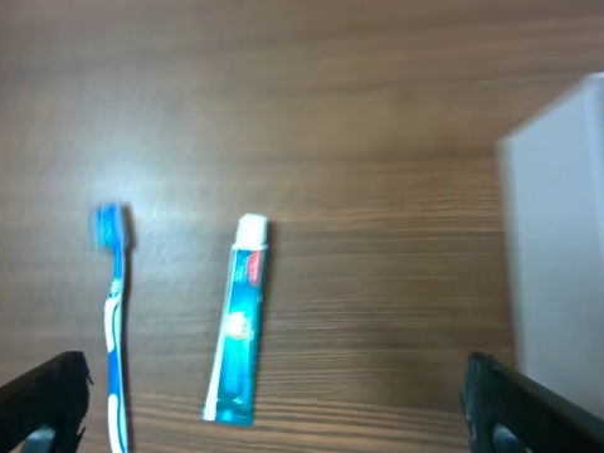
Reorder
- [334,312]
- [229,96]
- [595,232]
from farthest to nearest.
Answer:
[229,96]
[334,312]
[595,232]

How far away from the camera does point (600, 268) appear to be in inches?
7.62

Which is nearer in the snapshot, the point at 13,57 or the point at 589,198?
the point at 589,198

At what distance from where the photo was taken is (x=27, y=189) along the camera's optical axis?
31.0cm

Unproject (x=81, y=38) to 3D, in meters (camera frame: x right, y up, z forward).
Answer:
(-0.181, 0.154, 0.322)

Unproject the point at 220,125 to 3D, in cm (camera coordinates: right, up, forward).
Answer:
(-6.2, 7.7, 30.6)

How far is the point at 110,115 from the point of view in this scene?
31.3cm

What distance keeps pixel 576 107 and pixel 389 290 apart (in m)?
0.149

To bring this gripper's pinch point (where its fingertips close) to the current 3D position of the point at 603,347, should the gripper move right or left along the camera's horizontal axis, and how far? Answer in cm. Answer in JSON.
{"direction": "right", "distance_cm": 14.5}

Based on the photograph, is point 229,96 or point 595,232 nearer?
point 595,232

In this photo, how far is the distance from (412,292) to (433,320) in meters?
0.023

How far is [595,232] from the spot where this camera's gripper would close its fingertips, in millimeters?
178

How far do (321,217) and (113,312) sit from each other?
16.4 centimetres

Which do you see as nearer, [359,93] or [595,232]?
[595,232]

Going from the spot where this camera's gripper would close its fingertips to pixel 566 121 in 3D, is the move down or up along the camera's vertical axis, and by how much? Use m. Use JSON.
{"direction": "up", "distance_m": 0.088}

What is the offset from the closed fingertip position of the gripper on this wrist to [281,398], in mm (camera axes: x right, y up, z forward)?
(-8, -85, 187)

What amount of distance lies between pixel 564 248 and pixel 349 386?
15.6 cm

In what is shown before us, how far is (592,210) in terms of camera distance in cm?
19.8

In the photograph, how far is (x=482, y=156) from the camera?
0.292 metres

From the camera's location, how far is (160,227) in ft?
0.984

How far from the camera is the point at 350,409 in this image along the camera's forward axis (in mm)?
278

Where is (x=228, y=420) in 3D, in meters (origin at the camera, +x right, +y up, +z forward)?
(-0.051, -0.134, 0.278)

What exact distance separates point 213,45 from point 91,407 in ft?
0.942

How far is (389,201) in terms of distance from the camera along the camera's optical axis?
0.292 metres

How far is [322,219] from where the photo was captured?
294mm

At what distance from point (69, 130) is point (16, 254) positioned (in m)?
0.106

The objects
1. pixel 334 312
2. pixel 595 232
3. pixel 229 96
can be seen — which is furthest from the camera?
pixel 229 96
